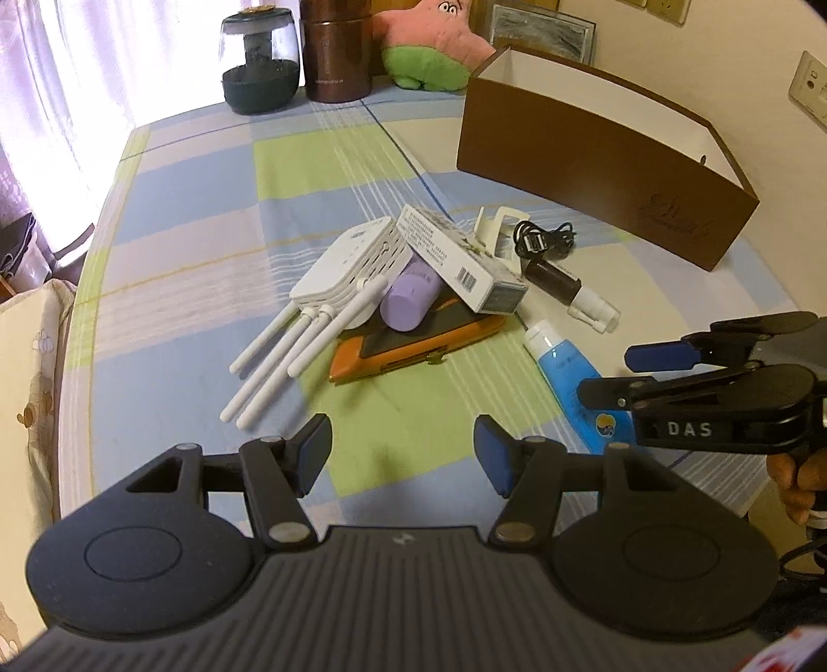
1. Suppose the plush toy and the purple cylinder at (x=417, y=285) were aligned directly in front of the lens, one behind the other. Which would hide the other, the purple cylinder at (x=417, y=285) or the plush toy?
the purple cylinder
2. If a function returns true when its first argument is farther from the camera, does `check(the purple cylinder at (x=417, y=285), the plush toy)` return true?
no
3. If you spun the picture half a turn, which of the purple cylinder at (x=417, y=285) or the plush toy would sit higher in the frame?
the purple cylinder
4. Ranked by vertical place in the image, with rank 1 nearest the top edge, which of the plush toy or the purple cylinder at (x=417, y=285) has the lower-numbered rank?
the plush toy
